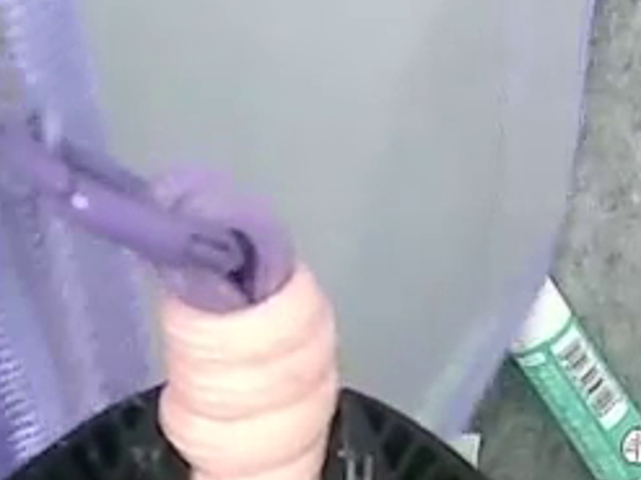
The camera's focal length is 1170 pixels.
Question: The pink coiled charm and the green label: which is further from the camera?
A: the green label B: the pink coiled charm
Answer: A

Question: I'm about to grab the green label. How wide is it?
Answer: 19 millimeters

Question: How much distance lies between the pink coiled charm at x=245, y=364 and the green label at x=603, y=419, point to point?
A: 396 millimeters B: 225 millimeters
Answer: B

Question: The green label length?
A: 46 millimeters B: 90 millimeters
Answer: A

